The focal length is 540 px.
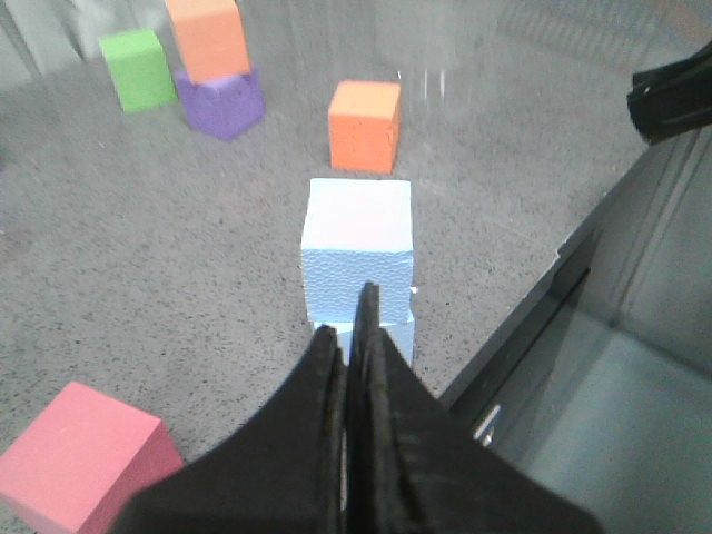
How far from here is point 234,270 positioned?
0.438 meters

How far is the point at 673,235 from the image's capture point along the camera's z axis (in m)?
1.204

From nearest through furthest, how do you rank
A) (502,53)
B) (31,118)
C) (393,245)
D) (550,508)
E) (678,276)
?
1. (550,508)
2. (393,245)
3. (31,118)
4. (502,53)
5. (678,276)

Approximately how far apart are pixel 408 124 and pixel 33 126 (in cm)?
41.3

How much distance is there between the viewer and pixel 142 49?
592 millimetres

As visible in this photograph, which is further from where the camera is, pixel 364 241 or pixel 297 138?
pixel 297 138

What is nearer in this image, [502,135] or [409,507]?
[409,507]

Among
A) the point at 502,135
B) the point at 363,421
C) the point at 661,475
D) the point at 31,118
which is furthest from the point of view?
the point at 661,475

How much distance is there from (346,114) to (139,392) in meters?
0.284

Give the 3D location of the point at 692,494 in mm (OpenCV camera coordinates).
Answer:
(698, 525, 1140)

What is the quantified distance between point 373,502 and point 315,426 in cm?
1.3

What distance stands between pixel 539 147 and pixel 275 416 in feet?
1.714

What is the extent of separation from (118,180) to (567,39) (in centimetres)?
58.5

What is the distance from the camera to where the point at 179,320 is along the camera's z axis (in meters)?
0.402

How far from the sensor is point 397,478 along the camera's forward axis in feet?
0.227

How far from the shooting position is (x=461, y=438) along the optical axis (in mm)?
77

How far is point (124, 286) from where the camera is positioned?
1.407 feet

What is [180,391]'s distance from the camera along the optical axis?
0.359 meters

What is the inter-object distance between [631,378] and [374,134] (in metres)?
1.147

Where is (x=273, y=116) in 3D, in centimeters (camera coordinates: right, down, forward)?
(-9.3, -14.1, 60.9)

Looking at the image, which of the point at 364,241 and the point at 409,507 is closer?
the point at 409,507

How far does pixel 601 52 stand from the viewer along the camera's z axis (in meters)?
0.696

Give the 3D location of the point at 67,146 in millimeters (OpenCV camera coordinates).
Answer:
(-304, -101, 576)
